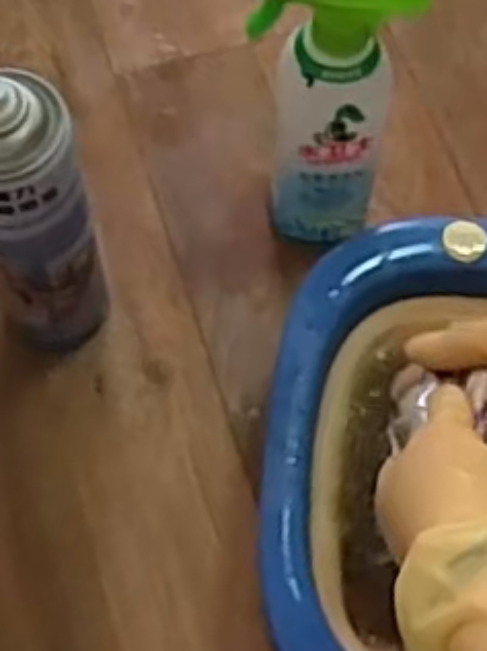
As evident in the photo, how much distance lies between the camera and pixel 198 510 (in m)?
0.656

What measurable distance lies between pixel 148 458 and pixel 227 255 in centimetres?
14.4

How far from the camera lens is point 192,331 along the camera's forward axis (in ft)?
2.310

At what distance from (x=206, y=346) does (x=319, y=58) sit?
0.196 m

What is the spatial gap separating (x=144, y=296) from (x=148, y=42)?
0.202 meters

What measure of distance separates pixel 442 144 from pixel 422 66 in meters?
0.064

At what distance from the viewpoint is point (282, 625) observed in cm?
52.5

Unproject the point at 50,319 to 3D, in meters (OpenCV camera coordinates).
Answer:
(-0.110, -0.004, 0.652)

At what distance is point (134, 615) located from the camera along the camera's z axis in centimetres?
62.6

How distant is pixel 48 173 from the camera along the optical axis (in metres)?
0.540

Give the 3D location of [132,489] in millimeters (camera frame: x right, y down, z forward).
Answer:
(-64, 94, 658)

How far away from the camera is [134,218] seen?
734 millimetres

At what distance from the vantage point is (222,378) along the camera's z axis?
0.692 metres

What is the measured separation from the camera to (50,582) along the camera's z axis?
2.059 feet

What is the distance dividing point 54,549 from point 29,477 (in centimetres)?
4.5

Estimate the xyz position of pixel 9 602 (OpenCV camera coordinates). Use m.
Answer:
(-0.126, 0.149, 0.619)

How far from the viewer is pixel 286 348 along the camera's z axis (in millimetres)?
593
